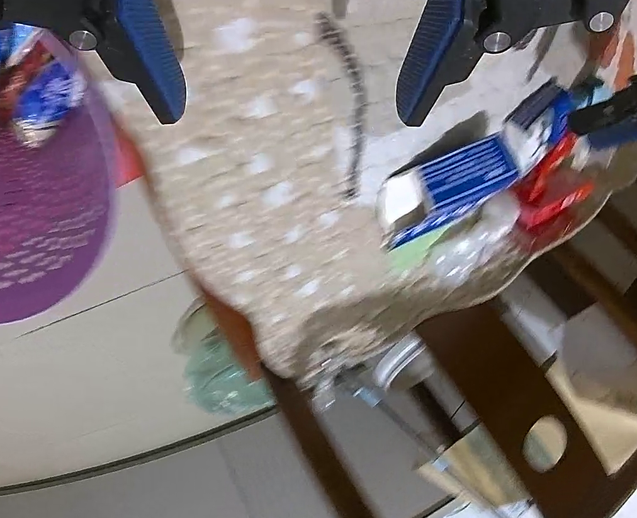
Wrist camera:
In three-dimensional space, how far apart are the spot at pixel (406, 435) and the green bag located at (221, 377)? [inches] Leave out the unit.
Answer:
37.9
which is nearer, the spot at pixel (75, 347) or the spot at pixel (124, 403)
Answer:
spot at pixel (75, 347)
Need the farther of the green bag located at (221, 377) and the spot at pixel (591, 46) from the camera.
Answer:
green bag located at (221, 377)
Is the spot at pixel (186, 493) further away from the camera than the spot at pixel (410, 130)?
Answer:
Yes
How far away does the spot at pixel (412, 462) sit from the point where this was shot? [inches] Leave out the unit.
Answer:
53.1
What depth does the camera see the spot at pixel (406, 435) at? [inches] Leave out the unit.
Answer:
56.4
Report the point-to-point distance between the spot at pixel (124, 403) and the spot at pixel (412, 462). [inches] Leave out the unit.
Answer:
42.3
